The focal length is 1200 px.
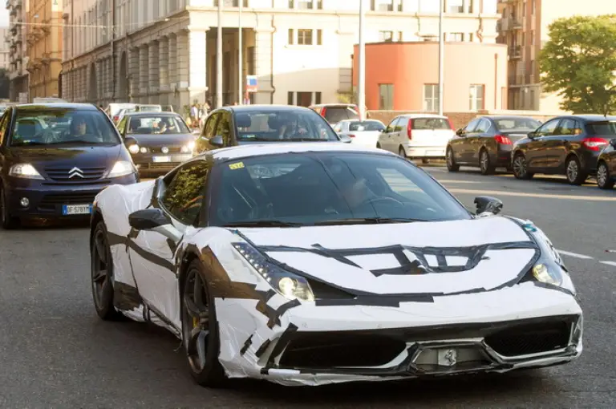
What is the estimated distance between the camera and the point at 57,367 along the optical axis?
662 centimetres

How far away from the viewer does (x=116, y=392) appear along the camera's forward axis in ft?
19.5

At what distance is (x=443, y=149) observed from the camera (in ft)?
120

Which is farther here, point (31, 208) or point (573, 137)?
point (573, 137)

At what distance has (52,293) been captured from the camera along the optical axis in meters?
9.54

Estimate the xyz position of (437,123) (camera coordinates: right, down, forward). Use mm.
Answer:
(3967, -2493, 36875)

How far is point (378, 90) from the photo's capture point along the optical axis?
226 ft

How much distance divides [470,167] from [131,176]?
2201cm

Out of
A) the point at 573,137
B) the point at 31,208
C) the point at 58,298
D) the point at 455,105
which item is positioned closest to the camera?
the point at 58,298

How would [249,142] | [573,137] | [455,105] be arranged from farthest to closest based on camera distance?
1. [455,105]
2. [573,137]
3. [249,142]

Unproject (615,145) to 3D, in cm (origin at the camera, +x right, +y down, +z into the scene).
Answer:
(617, -118, 2416)

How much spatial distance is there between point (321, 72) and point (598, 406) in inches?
2894

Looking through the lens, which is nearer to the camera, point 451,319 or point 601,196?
point 451,319

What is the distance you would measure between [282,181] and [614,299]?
3.36 meters

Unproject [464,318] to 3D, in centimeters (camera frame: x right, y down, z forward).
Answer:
(70, 51, 534)

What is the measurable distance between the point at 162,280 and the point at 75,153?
928 centimetres

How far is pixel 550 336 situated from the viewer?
18.6ft

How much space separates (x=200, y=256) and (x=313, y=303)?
2.73 feet

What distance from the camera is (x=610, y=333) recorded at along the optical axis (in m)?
7.48

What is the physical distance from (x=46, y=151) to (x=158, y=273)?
9343 millimetres

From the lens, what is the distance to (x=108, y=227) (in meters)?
8.13

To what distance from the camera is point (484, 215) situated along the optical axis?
6844mm

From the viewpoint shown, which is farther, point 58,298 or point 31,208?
point 31,208
